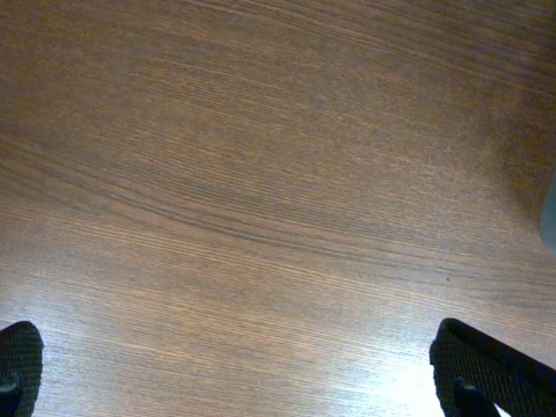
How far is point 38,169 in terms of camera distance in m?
0.271

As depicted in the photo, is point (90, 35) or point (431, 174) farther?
point (431, 174)

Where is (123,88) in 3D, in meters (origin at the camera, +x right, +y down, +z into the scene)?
(-0.115, -0.089, 0.270)

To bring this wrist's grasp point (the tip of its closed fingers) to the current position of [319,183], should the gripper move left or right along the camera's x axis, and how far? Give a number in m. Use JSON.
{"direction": "right", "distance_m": 0.039}

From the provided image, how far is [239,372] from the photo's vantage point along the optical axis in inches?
12.22

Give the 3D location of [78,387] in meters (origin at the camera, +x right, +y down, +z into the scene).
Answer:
(-0.166, 0.149, 0.298)

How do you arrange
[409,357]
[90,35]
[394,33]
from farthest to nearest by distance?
[409,357] > [394,33] > [90,35]

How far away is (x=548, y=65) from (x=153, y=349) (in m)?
0.383

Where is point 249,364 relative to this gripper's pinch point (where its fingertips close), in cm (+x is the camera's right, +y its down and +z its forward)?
(-1.6, 9.5, 21.6)

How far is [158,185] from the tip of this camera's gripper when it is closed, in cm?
21.2

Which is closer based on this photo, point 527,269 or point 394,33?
point 394,33

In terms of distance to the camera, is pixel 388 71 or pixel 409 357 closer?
pixel 388 71

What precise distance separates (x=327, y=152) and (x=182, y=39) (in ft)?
0.446

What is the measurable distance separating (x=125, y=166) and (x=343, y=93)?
0.174 metres

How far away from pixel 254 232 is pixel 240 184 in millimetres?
39

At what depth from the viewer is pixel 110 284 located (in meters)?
0.289

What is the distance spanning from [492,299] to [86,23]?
0.386 m

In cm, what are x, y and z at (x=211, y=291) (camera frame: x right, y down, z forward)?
(-5.4, 6.6, 29.8)

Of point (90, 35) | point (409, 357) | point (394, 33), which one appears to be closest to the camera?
point (90, 35)

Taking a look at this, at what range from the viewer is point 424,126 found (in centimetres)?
29.9

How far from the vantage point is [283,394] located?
31.7 cm

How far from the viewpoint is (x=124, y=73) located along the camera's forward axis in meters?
0.269

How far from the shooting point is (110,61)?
0.267 m

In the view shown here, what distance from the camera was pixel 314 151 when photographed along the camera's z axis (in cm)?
29.2

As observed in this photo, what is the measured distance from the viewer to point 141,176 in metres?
0.280

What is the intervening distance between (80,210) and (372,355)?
264 millimetres

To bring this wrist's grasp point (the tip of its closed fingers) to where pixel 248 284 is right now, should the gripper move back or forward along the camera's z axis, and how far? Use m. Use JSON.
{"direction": "forward", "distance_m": 0.206}
